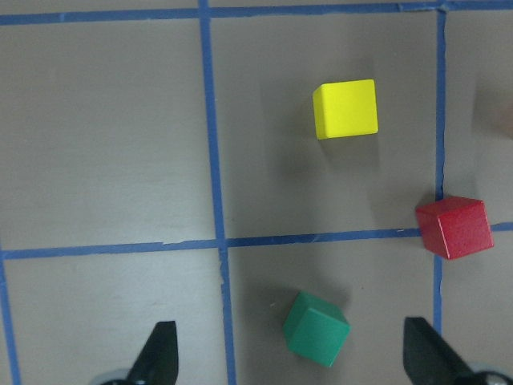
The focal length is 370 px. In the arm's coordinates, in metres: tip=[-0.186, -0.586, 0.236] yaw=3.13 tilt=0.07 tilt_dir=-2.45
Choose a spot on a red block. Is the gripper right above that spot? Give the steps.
Red block: at (454, 226)
Where the gripper would land: (259, 233)
Error right in the picture ≈ 0.187 m
Error up in the picture ≈ 0.009 m
Picture right, in the arm's axes = (cos(yaw), sin(yaw)) = (cos(3.13), sin(3.13)) = (-1.000, 0.012)
Picture up, in the arm's axes = (-sin(yaw), cos(yaw)) = (-0.012, -1.000)
Move = error right * picture right + error up * picture up = 0.187 * (-1.000, 0.012) + 0.009 * (-0.012, -1.000) = (-0.187, -0.007) m
Goal = tip + move = (-0.186, -0.586) + (-0.187, -0.007) = (-0.373, -0.593) m
Length of the move = sqrt((-0.187)^2 + (-0.007)^2) = 0.187 m
Lined up (within 0.02 m)? 0.187 >= 0.02, so no
